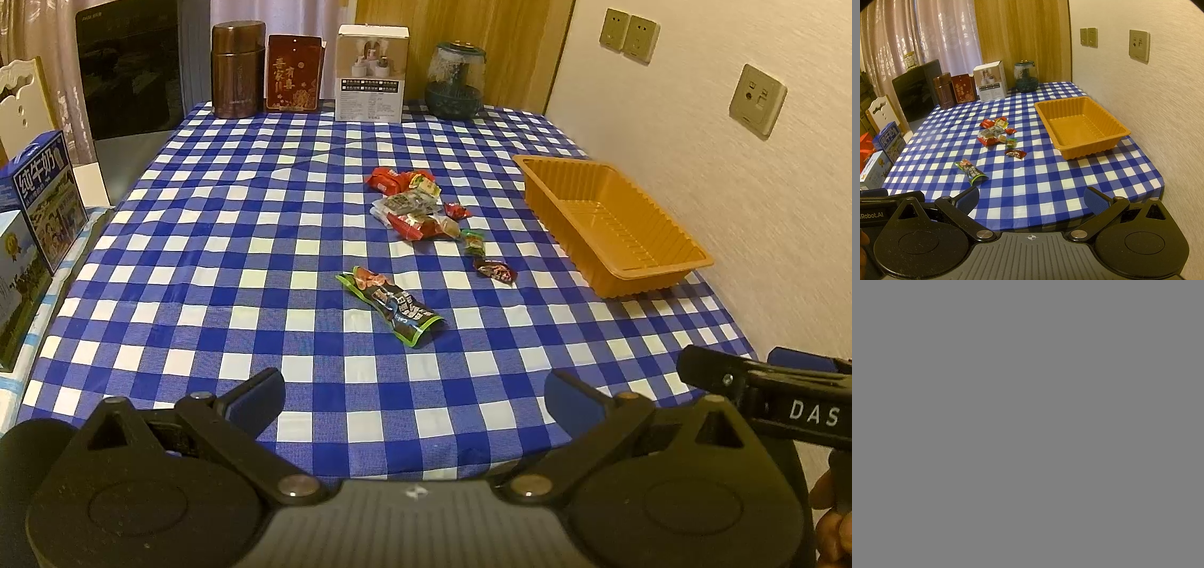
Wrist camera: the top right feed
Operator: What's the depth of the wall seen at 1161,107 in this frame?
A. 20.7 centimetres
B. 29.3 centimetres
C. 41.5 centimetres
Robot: B.
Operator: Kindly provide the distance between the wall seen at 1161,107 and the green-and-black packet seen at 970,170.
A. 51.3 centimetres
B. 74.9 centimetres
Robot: A.
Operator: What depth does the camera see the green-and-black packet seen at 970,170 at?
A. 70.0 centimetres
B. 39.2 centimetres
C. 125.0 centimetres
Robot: B.
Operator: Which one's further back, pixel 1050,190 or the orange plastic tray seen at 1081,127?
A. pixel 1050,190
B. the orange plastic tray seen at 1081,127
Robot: B.
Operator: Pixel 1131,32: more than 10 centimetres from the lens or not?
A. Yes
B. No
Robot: A.
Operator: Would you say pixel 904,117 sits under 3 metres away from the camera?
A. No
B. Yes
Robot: B.
